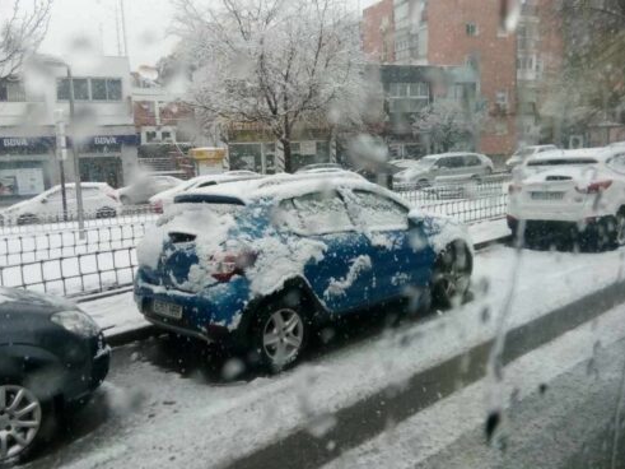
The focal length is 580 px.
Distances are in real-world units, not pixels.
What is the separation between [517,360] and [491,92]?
29.6 m

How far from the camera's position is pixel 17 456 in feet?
11.3

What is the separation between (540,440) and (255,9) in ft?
56.9

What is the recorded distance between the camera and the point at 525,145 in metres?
20.9

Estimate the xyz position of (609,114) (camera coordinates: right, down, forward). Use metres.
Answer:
(4.94, -2.00, 9.76)

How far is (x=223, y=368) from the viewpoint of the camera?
188 inches

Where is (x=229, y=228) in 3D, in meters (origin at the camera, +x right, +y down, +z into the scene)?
(-0.66, -0.05, 4.64)

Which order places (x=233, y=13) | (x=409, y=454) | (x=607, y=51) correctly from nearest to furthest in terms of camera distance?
(x=409, y=454)
(x=607, y=51)
(x=233, y=13)

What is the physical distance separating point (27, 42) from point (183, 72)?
52.6ft

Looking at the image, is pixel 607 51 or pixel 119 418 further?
pixel 607 51

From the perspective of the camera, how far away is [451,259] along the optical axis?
645 centimetres

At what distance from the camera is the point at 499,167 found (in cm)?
3625

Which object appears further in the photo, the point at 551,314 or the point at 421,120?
the point at 421,120

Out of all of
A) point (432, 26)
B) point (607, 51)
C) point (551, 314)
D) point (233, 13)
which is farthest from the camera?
point (432, 26)

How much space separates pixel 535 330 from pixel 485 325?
1.58 feet

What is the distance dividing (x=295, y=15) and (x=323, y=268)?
15.0 meters

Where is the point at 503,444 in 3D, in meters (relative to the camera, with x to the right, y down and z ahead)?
(1.08, 1.18, 3.31)

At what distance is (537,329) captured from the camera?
5.32m

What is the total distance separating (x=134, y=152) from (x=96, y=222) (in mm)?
17401

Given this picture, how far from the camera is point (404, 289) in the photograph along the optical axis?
5.81m

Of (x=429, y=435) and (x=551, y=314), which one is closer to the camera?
(x=429, y=435)

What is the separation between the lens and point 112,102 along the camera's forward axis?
105ft

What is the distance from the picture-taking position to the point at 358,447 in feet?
11.0
